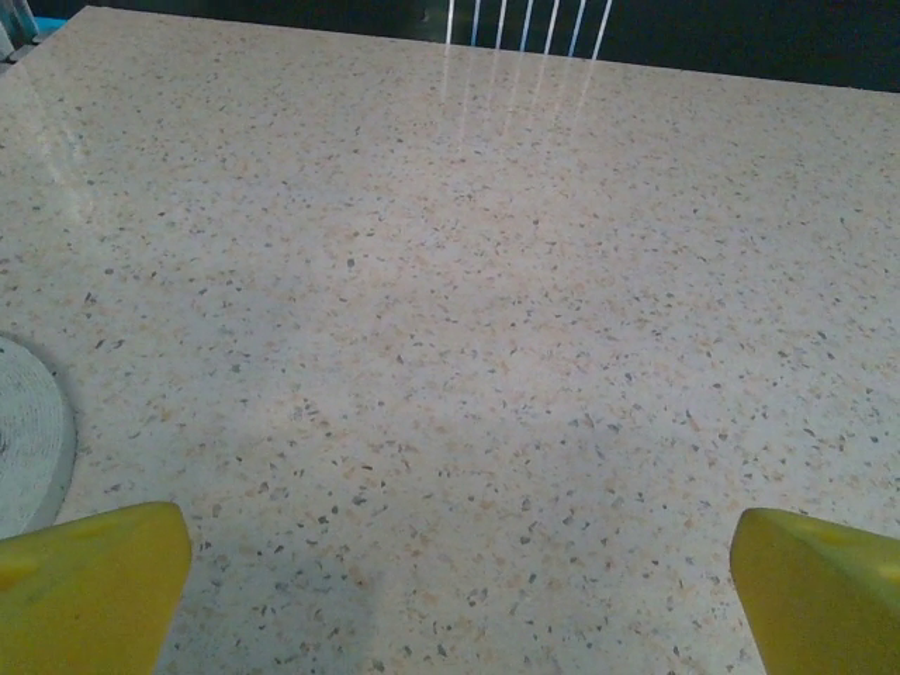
(1) Suppose you drive the end effector forward by 1 inch. Would you still come up short of the tape roll located at (28, 450)? True or false?
Solution: True
(2) How much left-right adjustment before the fingers are lined up with the tape roll located at (28, 450), in inches? Number only. Count left as positive.
Solution: +5
